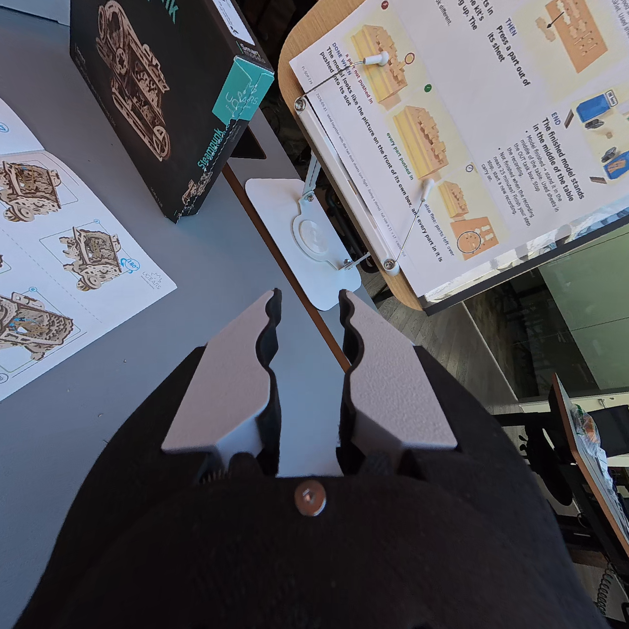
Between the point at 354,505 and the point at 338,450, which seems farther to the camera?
the point at 338,450

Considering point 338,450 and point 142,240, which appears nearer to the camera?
point 142,240

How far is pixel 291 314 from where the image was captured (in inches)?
14.06

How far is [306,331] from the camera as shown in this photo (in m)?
0.366

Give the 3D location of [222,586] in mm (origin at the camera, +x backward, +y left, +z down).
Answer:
(-40, 14, 41)

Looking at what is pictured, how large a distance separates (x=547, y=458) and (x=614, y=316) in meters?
2.233

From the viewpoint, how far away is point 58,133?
0.786 ft

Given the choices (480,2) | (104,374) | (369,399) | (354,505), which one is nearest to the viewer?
(354,505)

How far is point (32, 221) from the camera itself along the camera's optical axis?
201 mm

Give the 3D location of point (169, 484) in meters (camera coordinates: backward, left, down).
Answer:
(-0.056, 0.031, 0.036)

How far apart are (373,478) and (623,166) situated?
0.347m

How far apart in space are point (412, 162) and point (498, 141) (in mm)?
76

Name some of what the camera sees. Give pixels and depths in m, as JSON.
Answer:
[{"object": "printed guide sheet", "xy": [459, 136], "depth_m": 0.256}]

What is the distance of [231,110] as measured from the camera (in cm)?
18.8

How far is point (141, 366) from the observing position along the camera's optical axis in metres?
0.220

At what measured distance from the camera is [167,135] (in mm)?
228

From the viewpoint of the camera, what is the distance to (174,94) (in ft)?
0.673

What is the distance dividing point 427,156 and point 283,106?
241.9 centimetres
